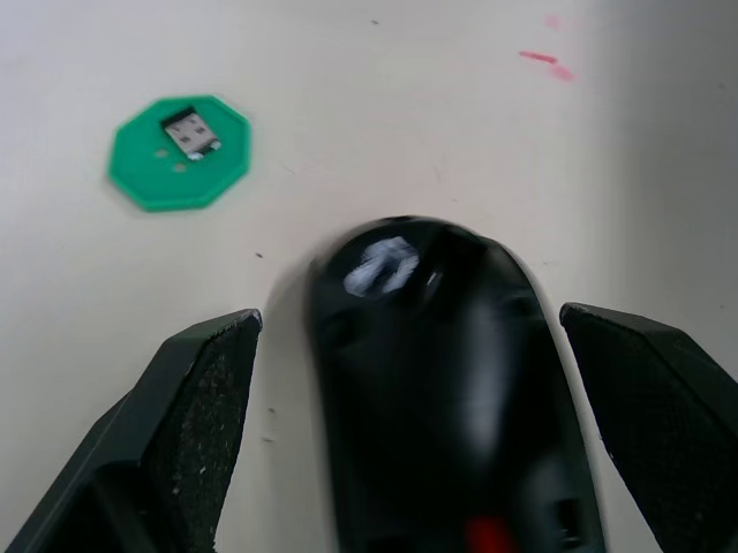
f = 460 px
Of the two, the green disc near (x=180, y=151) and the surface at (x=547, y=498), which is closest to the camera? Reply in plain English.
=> Of the green disc near (x=180, y=151) and the surface at (x=547, y=498), the one in front from the camera's view is the surface at (x=547, y=498).
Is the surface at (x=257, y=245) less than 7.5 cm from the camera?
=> no
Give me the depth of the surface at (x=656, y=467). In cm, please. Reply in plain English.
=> The camera sees the surface at (x=656, y=467) at a depth of 7.1 cm.
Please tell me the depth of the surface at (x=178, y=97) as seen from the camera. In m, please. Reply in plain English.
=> Seen from the camera, the surface at (x=178, y=97) lies at a depth of 0.173 m.
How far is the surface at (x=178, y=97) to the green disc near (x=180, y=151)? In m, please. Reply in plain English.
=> The estimated distance from the green disc near (x=180, y=151) to the surface at (x=178, y=97) is 0.028 m.
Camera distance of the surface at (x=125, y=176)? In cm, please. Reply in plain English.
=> The z-distance from the camera to the surface at (x=125, y=176) is 15.7 cm.
